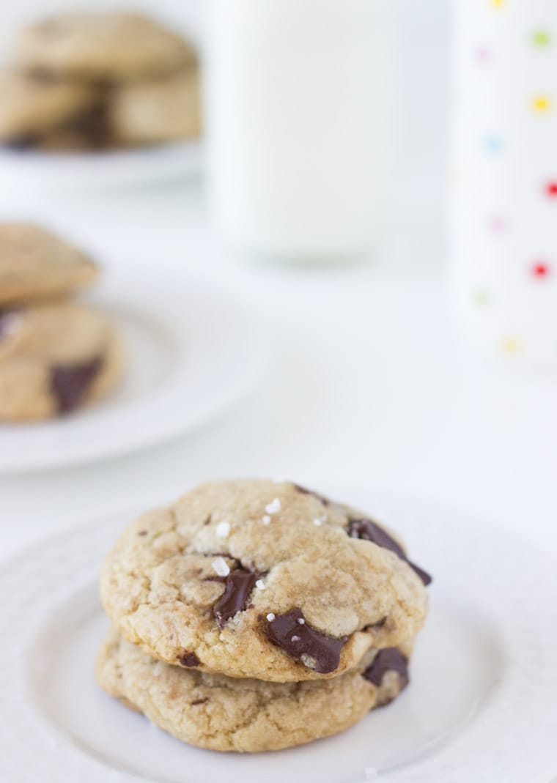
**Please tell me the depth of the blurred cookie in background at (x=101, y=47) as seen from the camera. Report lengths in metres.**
Approx. 0.766 metres.

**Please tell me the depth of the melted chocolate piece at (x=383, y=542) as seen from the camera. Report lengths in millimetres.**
Approx. 353 millimetres.

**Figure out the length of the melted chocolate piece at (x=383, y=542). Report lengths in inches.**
Approx. 0.9 inches.

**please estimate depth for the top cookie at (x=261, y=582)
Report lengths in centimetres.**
Approx. 33.5 centimetres.

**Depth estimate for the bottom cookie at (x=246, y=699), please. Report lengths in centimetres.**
Approx. 34.0 centimetres.

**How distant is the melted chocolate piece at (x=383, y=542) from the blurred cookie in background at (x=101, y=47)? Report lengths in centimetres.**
Approx. 46.8 centimetres.

